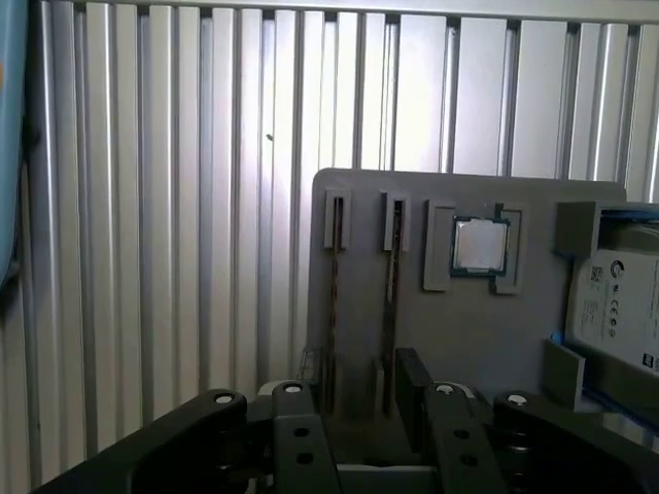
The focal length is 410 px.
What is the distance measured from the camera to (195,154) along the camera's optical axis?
0.27 meters

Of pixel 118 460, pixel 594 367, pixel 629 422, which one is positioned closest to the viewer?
pixel 118 460

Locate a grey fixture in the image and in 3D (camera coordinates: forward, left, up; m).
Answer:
(360, 206), at (0.260, -0.019, 0.029)

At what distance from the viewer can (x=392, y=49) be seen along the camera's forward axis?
0.26 m

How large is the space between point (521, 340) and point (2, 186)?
33.7 cm

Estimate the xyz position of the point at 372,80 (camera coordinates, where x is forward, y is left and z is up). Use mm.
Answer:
(262, -27, 111)

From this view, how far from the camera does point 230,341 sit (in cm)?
27.8

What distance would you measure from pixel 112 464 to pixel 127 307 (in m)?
0.22

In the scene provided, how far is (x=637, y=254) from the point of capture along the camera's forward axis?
20.9 centimetres

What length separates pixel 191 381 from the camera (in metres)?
0.28

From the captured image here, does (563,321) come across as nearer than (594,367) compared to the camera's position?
No

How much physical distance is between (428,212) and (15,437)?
0.32 metres

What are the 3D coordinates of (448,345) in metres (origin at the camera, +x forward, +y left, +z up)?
(0.271, -0.079, -0.062)

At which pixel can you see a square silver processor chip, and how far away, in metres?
[479, 247], 0.254 metres

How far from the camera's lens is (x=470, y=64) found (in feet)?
0.86

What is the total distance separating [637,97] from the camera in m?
0.27

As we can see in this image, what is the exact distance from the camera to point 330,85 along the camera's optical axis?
0.26 m

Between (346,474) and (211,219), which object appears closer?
(346,474)
